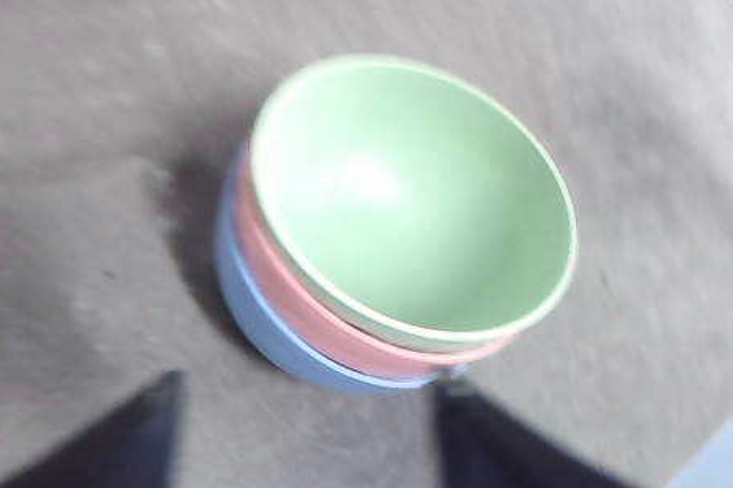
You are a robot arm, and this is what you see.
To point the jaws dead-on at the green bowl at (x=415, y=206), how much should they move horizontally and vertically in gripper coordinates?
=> Move the gripper 61mm right and 53mm down.
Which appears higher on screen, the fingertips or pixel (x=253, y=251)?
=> Pixel (x=253, y=251) is higher in the photo.
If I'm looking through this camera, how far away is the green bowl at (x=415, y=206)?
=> It's roughly 412mm from the lens.
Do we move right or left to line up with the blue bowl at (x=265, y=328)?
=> My answer: left.
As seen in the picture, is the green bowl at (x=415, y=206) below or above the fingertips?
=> In the picture, the green bowl at (x=415, y=206) is above the fingertips.
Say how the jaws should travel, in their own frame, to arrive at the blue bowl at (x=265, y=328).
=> Move the gripper 18mm left, 74mm down and 171mm forward.
